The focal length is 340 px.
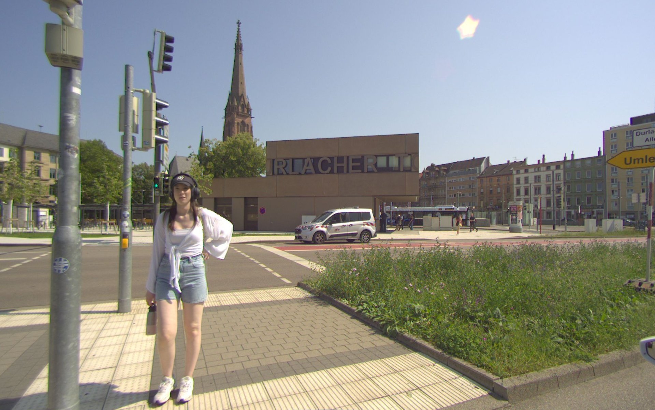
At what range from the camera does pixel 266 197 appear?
95.1 ft

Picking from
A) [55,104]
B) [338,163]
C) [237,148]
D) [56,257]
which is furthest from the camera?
[237,148]

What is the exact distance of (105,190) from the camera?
25050 millimetres

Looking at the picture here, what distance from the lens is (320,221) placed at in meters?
16.6

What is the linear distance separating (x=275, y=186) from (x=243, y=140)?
52693 mm

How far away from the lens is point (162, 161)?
653 inches

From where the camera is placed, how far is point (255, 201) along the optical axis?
29.7 metres

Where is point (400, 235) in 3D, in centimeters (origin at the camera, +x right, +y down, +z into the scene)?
(454, 174, 2166)

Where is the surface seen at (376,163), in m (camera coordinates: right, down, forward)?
(3.75, -3.41, 27.19)

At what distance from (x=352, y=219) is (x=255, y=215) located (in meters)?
14.1

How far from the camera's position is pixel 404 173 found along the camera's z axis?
2631 centimetres

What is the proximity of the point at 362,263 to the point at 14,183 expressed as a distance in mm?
29881

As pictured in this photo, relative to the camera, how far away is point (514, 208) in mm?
31364

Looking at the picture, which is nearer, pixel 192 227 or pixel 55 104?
pixel 55 104

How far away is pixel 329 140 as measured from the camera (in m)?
27.8

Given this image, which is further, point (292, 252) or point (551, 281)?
point (292, 252)

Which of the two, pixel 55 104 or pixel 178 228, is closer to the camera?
pixel 55 104

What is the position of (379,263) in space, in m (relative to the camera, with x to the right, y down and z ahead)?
(0.88, 0.94, 5.89)

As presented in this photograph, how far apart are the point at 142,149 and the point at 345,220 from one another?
13.0 meters

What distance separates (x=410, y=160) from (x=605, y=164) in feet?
65.3

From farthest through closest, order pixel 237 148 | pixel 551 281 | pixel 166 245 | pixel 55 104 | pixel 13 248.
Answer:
1. pixel 237 148
2. pixel 13 248
3. pixel 551 281
4. pixel 166 245
5. pixel 55 104

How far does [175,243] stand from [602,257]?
32.7 ft

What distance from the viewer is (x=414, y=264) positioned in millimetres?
6842
